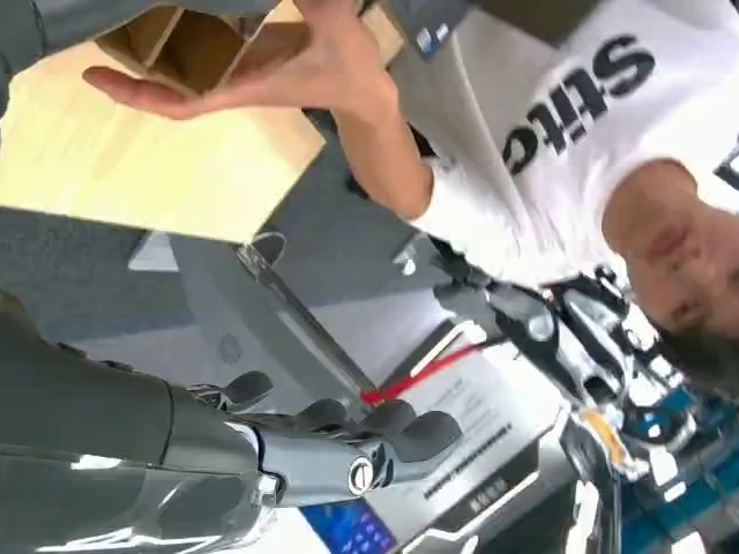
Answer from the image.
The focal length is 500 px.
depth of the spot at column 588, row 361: 1.83m
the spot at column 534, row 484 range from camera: 7.35m
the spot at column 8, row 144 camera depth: 0.34m
